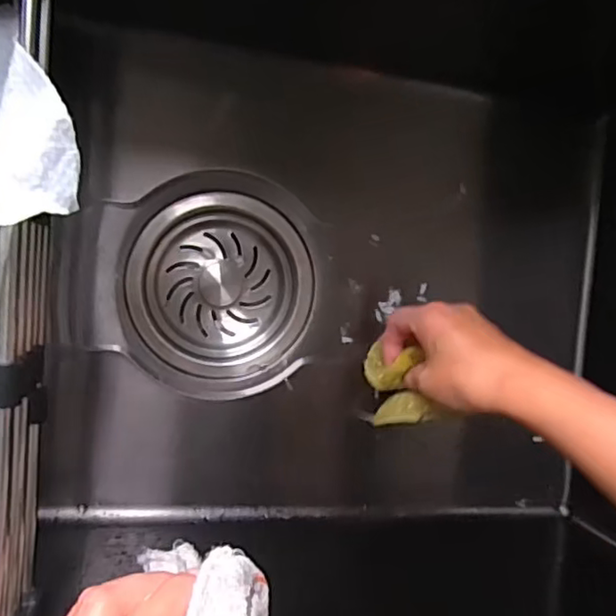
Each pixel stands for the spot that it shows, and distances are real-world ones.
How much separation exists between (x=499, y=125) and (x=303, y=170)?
0.200m

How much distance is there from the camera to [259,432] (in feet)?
2.575

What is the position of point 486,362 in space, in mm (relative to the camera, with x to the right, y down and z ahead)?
(106, 32, 366)

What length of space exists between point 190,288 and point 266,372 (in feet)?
0.293

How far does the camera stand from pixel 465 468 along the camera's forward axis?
2.602 ft

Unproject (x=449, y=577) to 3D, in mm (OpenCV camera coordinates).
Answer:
(124, 236, 542)

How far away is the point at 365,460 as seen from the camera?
785 mm

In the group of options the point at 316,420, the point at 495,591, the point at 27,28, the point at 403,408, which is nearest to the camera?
the point at 27,28

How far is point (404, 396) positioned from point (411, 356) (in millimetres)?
31

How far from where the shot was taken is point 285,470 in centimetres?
78.2

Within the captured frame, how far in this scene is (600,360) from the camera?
0.533 m

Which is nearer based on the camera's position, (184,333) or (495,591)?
(184,333)

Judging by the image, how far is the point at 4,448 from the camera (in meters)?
0.246

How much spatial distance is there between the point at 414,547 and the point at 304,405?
27.6cm

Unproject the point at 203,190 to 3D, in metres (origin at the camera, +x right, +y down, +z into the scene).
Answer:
(-0.077, -0.086, 0.457)

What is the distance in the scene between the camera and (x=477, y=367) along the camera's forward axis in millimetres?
368

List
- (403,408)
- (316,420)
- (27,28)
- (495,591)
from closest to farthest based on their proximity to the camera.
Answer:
(27,28), (403,408), (495,591), (316,420)

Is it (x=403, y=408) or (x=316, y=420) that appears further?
(x=316, y=420)

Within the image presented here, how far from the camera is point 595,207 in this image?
52.8 cm

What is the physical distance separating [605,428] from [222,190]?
0.299 m

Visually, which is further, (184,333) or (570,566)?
(570,566)

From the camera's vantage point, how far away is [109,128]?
58.1cm

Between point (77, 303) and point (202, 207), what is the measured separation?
0.168 meters
